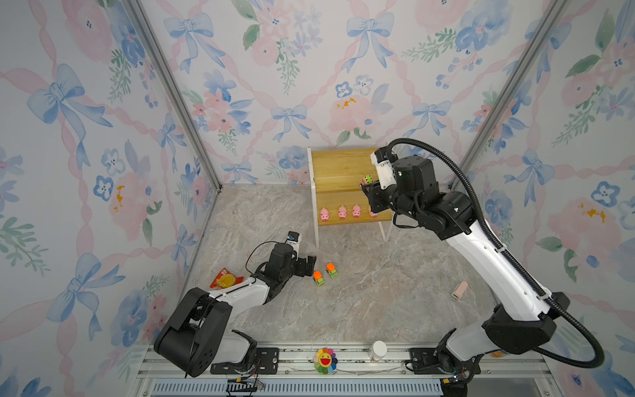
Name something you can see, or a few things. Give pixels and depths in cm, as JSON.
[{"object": "white round knob", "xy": [378, 350], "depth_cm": 70.8}]
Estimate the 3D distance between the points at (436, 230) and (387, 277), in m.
0.534
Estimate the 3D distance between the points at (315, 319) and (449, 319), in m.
0.455
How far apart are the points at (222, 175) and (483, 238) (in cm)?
112.1
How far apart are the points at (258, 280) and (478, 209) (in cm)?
52.2
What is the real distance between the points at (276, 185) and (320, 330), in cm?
69.8
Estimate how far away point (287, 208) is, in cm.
113.7
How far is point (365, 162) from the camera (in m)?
0.833
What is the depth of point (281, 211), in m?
1.132
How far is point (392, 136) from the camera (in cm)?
105.1
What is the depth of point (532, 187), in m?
0.796
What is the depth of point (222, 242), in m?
1.030
